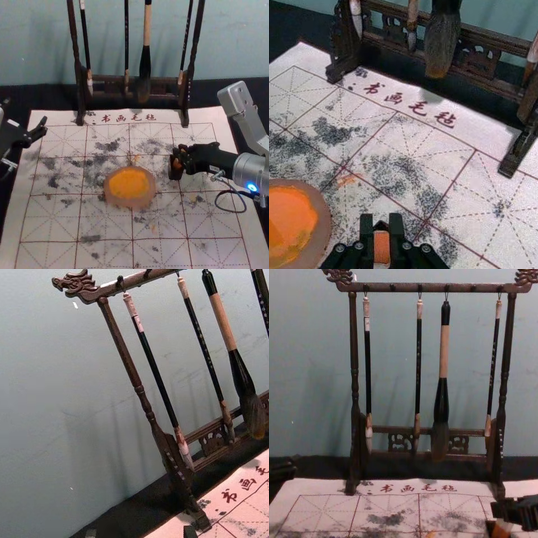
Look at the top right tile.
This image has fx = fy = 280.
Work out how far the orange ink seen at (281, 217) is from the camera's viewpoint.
~0.227 m

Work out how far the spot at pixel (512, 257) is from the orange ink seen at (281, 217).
~0.190 m

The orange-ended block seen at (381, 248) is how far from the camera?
~0.144 m

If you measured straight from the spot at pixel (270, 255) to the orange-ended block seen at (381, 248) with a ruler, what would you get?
~0.121 m

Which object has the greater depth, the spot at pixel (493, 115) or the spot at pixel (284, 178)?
the spot at pixel (493, 115)

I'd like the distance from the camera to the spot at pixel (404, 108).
~0.338 m

